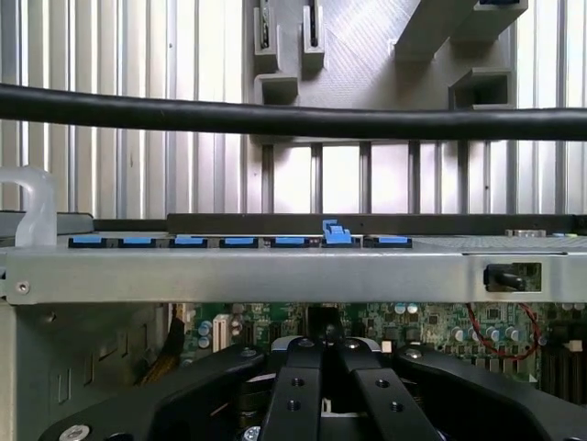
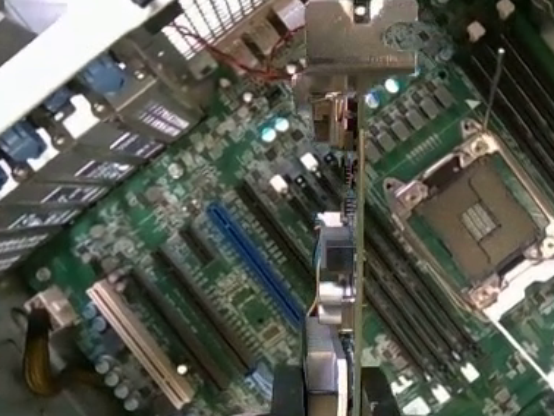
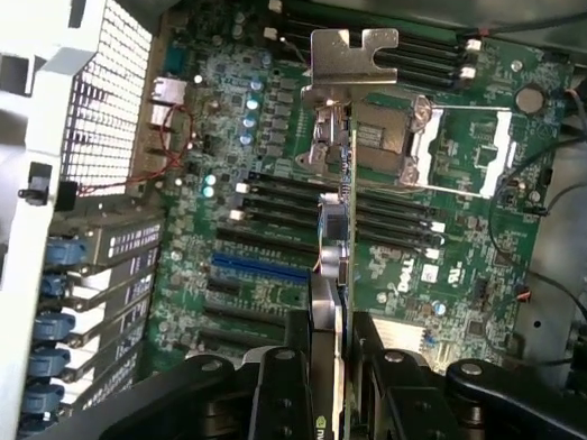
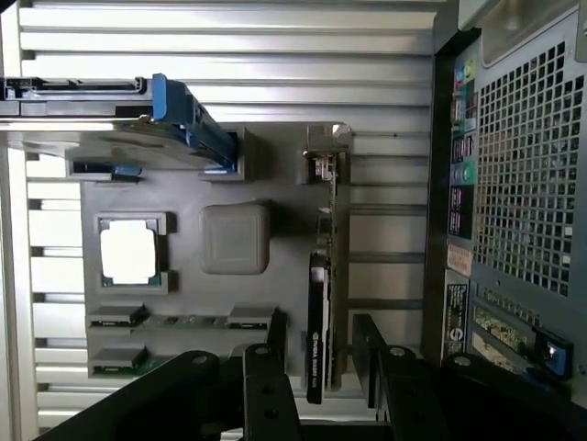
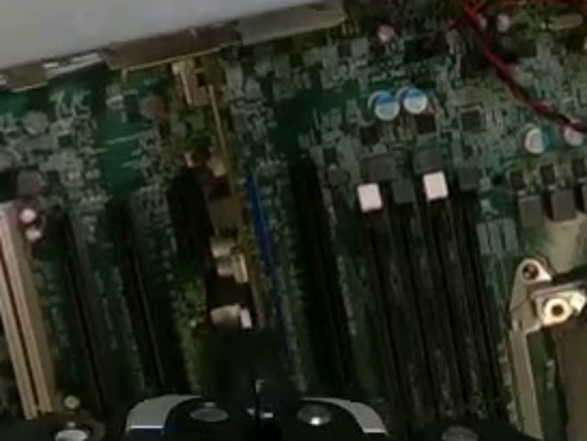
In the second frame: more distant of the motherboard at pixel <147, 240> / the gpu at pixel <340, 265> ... The motherboard
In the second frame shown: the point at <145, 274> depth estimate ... 34cm
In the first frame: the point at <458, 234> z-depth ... 27cm
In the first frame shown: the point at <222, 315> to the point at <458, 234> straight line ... 19cm
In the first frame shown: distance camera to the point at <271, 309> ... 27cm
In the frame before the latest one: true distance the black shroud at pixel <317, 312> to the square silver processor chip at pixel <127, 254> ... 16cm
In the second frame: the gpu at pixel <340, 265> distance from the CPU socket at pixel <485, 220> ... 20cm
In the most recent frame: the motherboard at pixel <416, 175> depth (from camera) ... 28cm
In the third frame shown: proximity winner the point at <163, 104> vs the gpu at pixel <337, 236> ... The gpu at pixel <337, 236>
